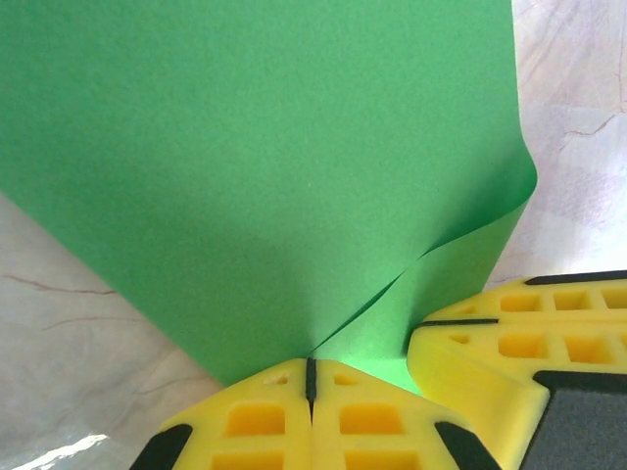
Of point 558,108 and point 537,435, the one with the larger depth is point 558,108.
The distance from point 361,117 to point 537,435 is 74 mm.
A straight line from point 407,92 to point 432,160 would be 18 mm long.
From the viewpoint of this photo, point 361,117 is 74 mm away.
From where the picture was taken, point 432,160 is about 89 mm away.
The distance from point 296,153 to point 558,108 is 88 mm.
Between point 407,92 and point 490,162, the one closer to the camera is point 407,92.
